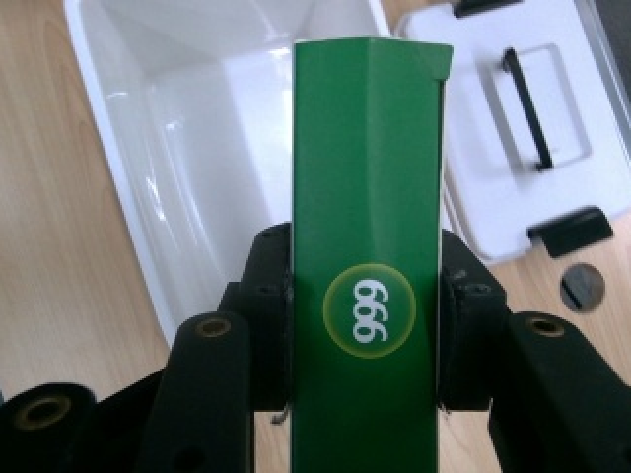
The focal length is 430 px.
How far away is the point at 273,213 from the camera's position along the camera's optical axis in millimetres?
374

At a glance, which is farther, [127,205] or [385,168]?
[127,205]

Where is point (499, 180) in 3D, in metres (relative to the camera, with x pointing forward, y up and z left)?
(0.375, 0.049, -0.162)

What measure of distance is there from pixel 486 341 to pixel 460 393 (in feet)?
0.038

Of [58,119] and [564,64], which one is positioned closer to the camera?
[58,119]

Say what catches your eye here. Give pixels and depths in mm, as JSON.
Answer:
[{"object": "lid", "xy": [533, 127], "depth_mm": 345}, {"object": "box", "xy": [369, 148], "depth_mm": 81}, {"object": "bin", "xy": [188, 119], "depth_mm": 368}]

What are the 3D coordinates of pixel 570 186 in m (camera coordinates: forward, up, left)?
(0.383, 0.045, -0.231)

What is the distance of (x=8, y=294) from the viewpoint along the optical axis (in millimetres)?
346

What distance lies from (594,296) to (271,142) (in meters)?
0.345

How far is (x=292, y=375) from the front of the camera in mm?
84

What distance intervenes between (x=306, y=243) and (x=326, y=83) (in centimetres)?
3.1

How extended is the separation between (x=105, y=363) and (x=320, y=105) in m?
0.348

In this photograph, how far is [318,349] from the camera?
0.273 ft

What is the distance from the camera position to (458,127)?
0.372m

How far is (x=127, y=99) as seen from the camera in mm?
297

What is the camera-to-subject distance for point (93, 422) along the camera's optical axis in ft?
0.193

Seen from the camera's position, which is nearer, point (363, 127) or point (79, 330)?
point (363, 127)

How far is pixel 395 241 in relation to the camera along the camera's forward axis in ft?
0.268
